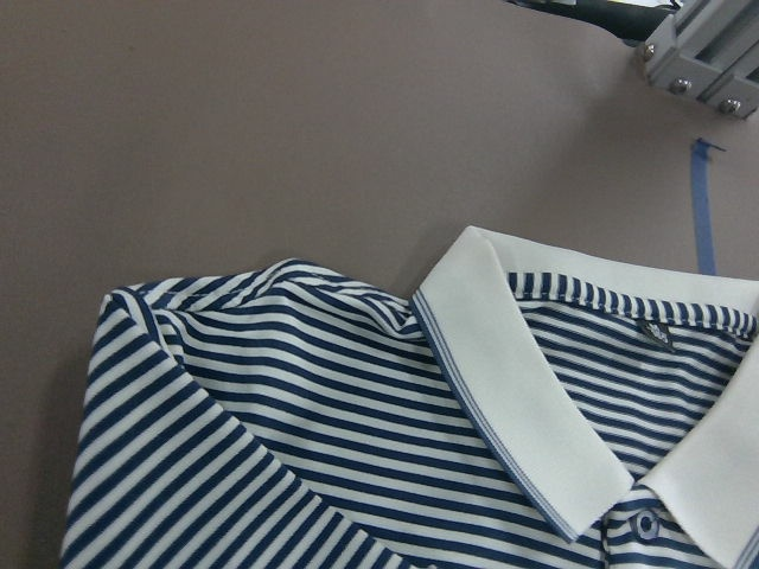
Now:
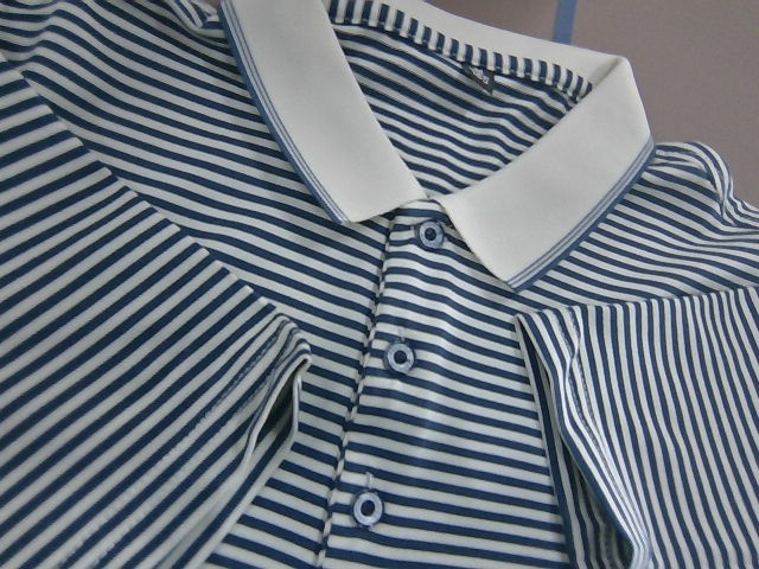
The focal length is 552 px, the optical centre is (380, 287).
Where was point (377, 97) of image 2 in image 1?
[560, 364]
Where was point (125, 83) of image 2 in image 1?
[331, 397]
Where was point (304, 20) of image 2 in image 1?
[493, 307]
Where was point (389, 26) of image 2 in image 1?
[569, 297]
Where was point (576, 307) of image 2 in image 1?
out of view
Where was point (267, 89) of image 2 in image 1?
[465, 381]
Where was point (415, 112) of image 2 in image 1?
[597, 374]
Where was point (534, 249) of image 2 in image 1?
[747, 523]
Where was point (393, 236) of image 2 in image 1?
[610, 533]
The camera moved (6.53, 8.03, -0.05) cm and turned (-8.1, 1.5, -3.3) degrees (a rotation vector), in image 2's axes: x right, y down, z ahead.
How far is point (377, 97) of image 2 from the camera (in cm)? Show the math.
Match in image 1: (560, 364)
Lens distortion: small
Without the rotation = (560, 364) rotated by (8.1, -1.5, 3.3) degrees = (540, 295)
Disparity in y = 295 − 97 = 198 px
Pixels from centre = 295 − 287 = 8 px
Depth = (focal length × move down − pixels from centre × move ahead) ÷ disparity = (552 × 8.03 − 8 × (-0.05)) ÷ 198 = (4432.56 − (-0.4)) ÷ 198 = 4432.96 ÷ 198 = 22.4 cm
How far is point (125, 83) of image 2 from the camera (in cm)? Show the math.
Match in image 1: (331, 397)
Lens distortion: small
Without the rotation = (331, 397) rotated by (8.1, -1.5, 3.3) degrees = (313, 314)
Disparity in y = 314 − 83 = 231 px
Pixels from centre = 314 − 287 = 27 px
Depth = (focal length × move down − pixels from centre × move ahead) ÷ disparity = (552 × 8.03 − 27 × (-0.05)) ÷ 231 = (4432.56 − (-1.35)) ÷ 231 = 4433.91 ÷ 231 = 19.2 cm
